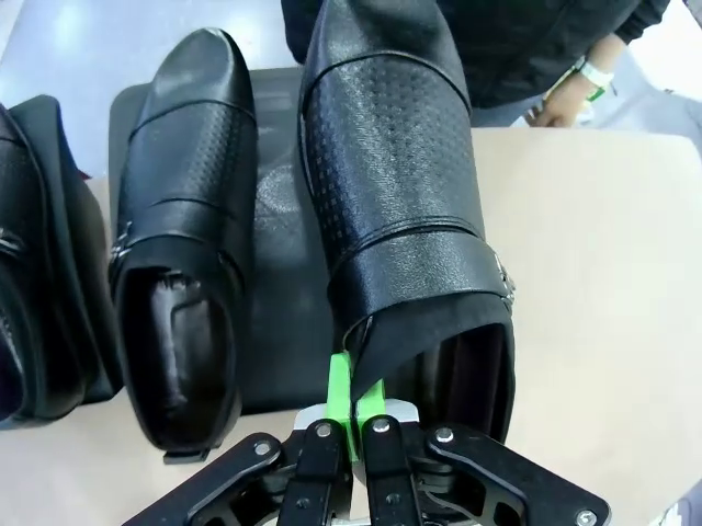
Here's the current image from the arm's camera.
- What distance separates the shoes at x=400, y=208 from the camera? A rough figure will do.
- ~13 centimeters
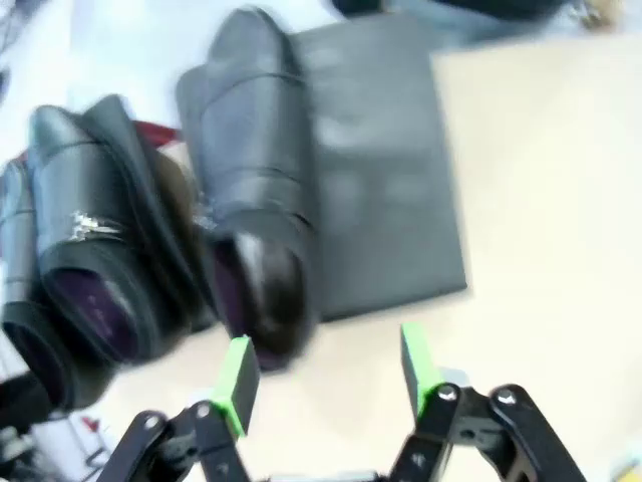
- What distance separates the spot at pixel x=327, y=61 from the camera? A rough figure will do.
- ~26 centimeters
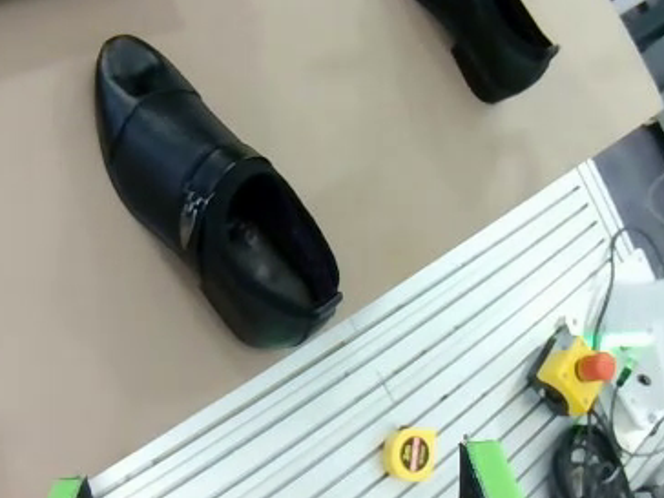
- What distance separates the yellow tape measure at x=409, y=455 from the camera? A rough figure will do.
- ~70 centimeters
